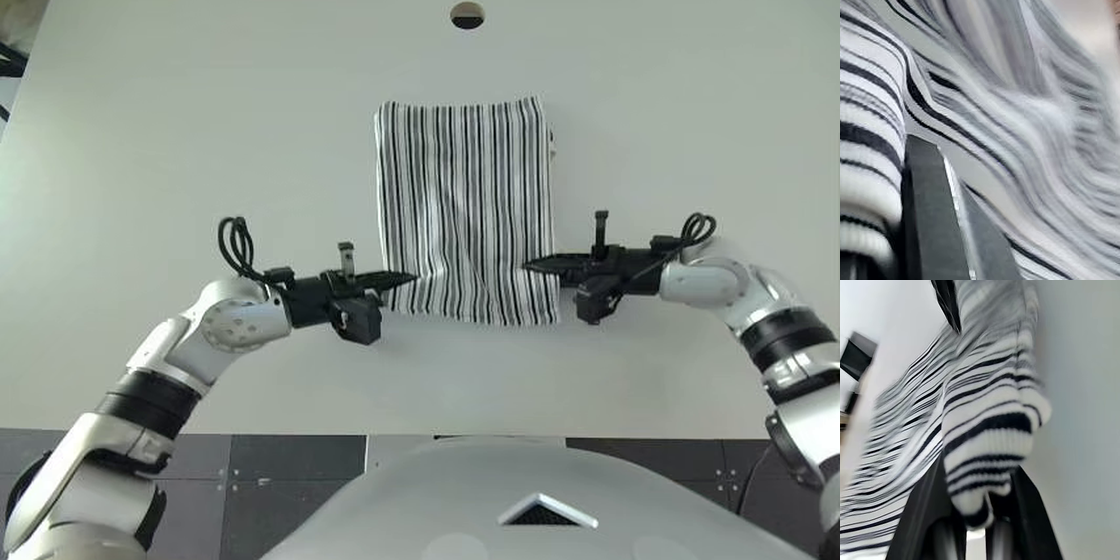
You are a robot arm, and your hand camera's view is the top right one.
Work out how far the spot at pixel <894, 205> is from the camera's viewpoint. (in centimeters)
Approximately 6.0 cm.
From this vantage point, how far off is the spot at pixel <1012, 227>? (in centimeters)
12.2 cm.
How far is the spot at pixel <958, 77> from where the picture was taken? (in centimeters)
I'd estimate 12.3 cm.
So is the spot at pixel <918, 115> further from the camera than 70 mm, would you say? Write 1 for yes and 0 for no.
1
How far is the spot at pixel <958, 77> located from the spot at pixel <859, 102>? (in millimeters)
They're about 63 mm apart.
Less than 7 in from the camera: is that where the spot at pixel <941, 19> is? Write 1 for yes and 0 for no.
1
